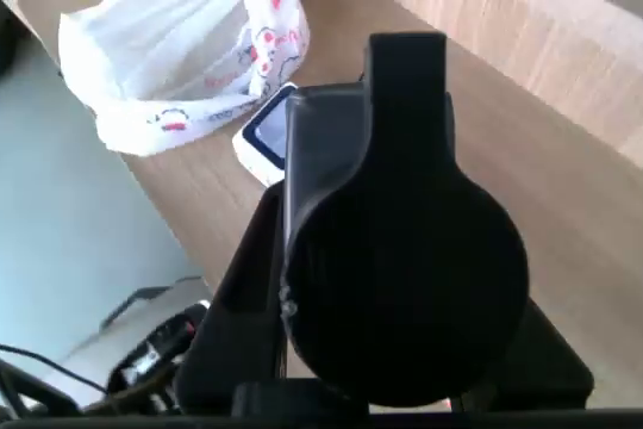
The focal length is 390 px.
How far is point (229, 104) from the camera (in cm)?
51.1
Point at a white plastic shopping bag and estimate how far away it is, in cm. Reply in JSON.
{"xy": [173, 63], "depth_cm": 57.8}
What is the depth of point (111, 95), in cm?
50.5
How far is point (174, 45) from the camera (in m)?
0.575
